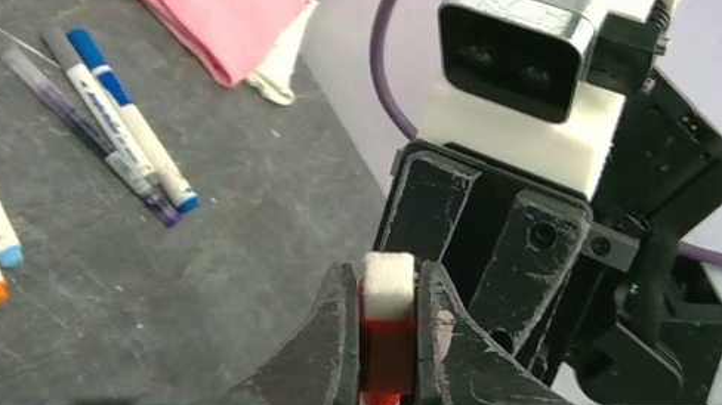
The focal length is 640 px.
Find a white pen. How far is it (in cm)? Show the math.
Pixel: (89, 87)
Edge pixels: (50, 29), (151, 184)
Apparent size = sqrt((151 - 50)^2 + (184 - 29)^2) = 185 px
Actual size: about 12.0 cm
Distance = focal length * actual size / apparent size = 640 * 12.0 / 185 = 41.5 cm
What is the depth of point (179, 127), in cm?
47.9
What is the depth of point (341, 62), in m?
0.768
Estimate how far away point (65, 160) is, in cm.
37.3
